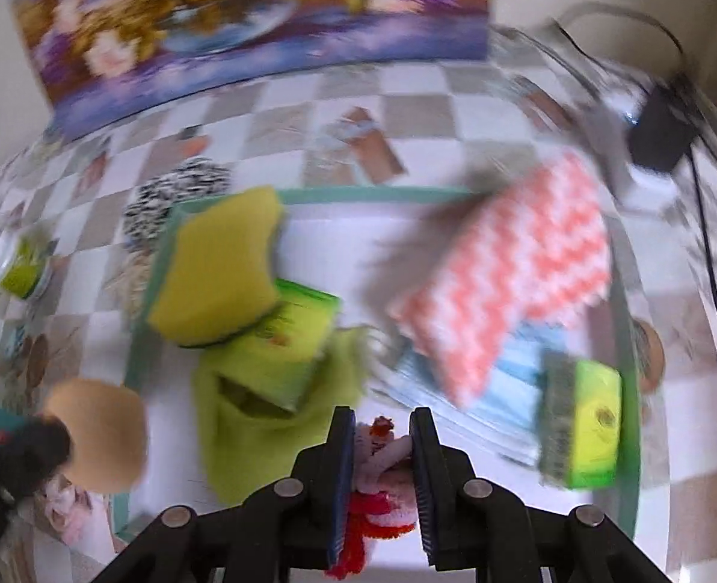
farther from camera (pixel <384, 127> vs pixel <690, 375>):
pixel <384, 127>
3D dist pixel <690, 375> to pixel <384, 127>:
30cm
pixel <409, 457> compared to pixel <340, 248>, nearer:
pixel <409, 457>
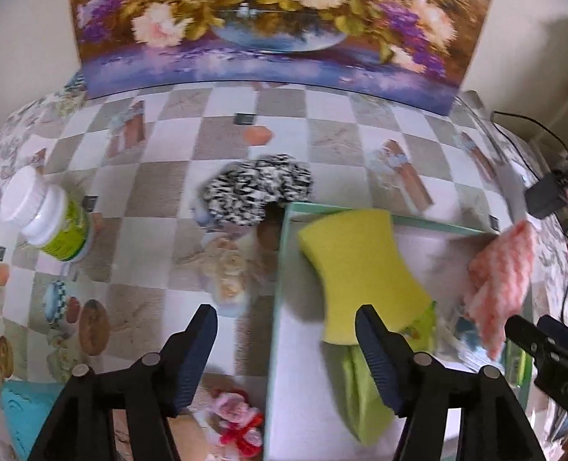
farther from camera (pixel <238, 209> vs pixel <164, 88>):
pixel <164, 88>
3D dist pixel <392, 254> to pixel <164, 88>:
36cm
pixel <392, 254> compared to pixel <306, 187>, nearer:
pixel <392, 254>
